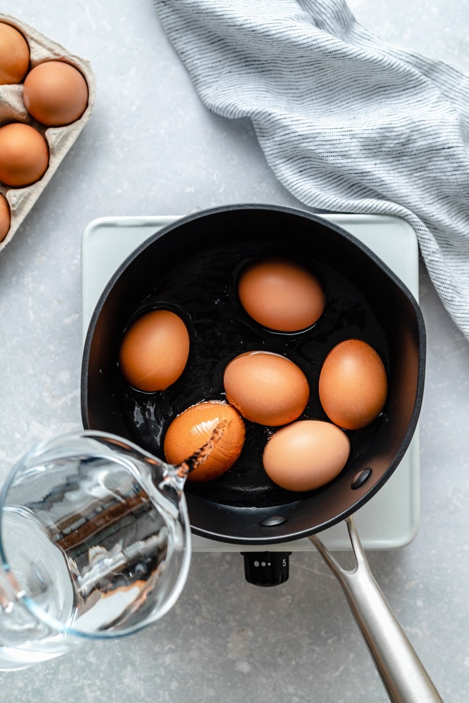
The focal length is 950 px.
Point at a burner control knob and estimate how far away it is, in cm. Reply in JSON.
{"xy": [266, 567], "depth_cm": 68.5}
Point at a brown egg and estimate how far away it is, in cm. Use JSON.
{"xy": [353, 385], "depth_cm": 65.2}
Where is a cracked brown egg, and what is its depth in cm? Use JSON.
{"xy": [201, 433], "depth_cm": 65.4}
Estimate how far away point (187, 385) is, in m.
0.69
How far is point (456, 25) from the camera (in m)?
0.76
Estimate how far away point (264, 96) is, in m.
0.74
